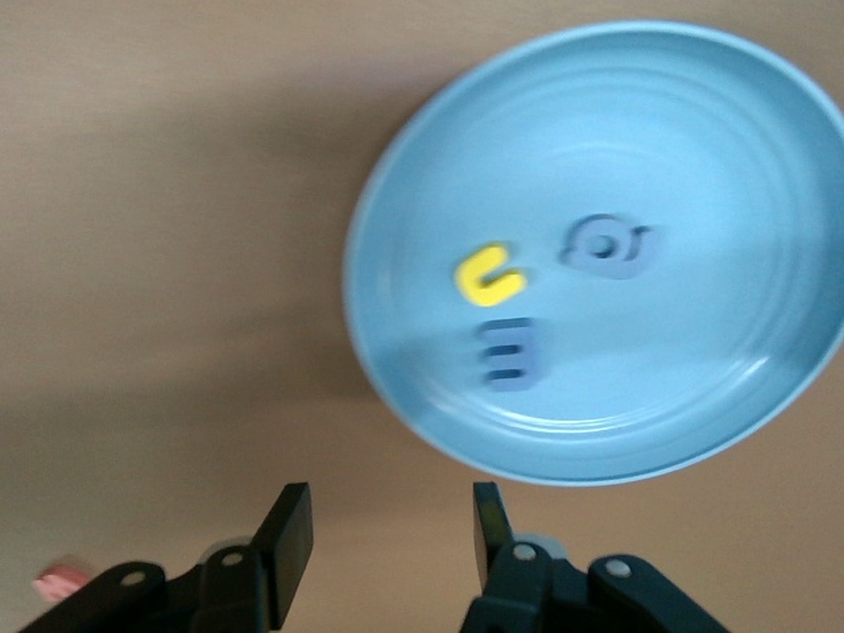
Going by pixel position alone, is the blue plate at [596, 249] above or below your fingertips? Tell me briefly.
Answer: The blue plate at [596, 249] appears above the fingertips in the image.
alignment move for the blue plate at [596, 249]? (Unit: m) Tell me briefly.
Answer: Roughly 0.08 m to the right and 0.08 m up.
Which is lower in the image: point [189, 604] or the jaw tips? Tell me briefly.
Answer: Point [189, 604] is lower in the image.
